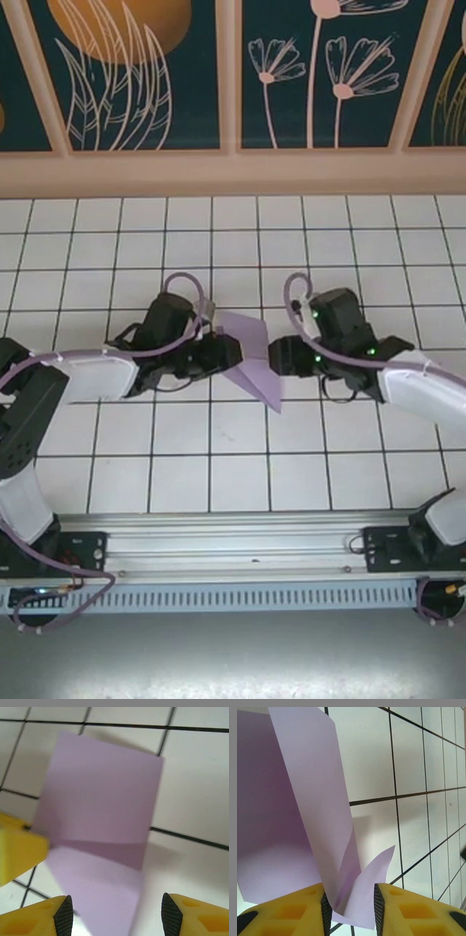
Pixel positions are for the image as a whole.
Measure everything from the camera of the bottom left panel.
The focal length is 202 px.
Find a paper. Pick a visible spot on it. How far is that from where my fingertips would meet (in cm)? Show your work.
Where the fingertips would meet: pixel (117, 905), depth ≈ 9.3 cm
Paper: pixel (103, 803), depth ≈ 19.0 cm
Ahead = object depth − fingertip depth = 19.0 − 9.3 = 9.7 cm
Right of the fingertips ≈ -1.1 cm
Down from the fingertips ≈ -6.0 cm
Distance = √(ahead² + right² + down²) = √(9.7² + (-1.1)² + (-6.0)²) = 11.5 cm
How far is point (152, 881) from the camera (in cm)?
17.5
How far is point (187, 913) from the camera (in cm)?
7.1
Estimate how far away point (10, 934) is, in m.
0.068
